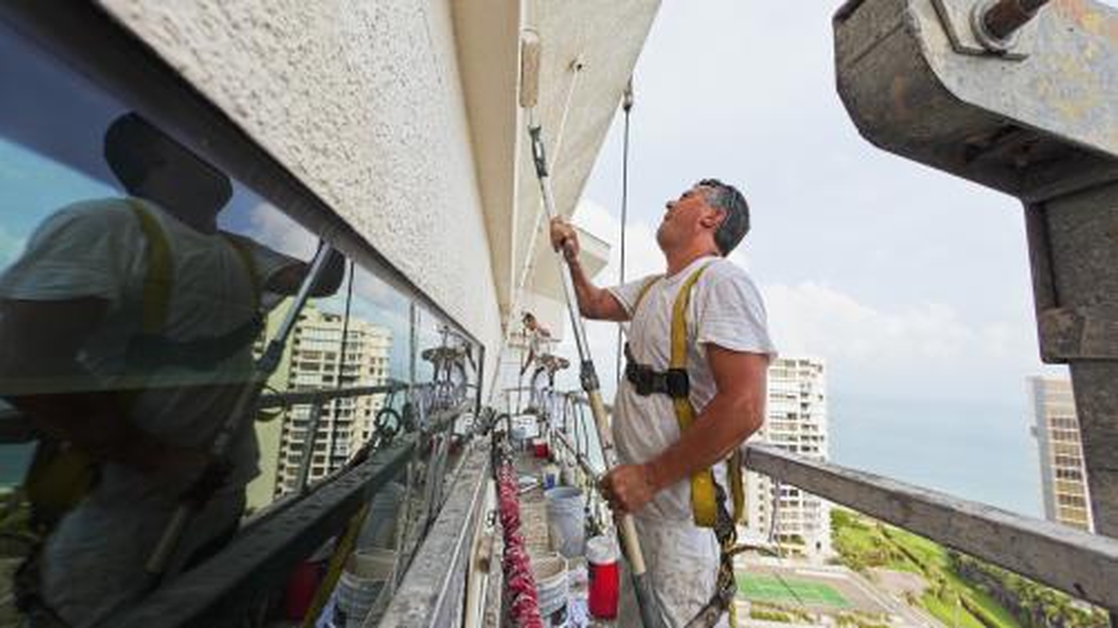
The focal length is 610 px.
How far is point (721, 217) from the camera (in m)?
1.681
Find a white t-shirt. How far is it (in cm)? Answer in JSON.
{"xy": [651, 347], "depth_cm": 147.9}
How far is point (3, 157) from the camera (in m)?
0.474
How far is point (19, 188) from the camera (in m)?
0.483
